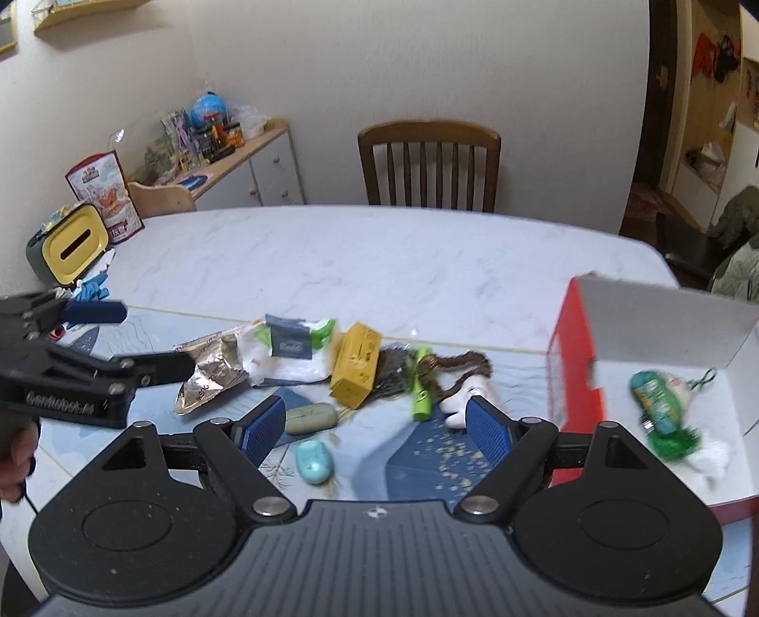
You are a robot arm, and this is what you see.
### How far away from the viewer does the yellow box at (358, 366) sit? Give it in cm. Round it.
About 33 centimetres

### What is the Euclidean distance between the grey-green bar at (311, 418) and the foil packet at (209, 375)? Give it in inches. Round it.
About 5 inches

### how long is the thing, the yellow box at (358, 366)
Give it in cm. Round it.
About 9 centimetres

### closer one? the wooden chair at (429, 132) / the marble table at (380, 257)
The marble table

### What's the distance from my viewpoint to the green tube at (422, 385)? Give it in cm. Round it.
About 33 centimetres

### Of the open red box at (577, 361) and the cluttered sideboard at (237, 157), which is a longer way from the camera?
The cluttered sideboard

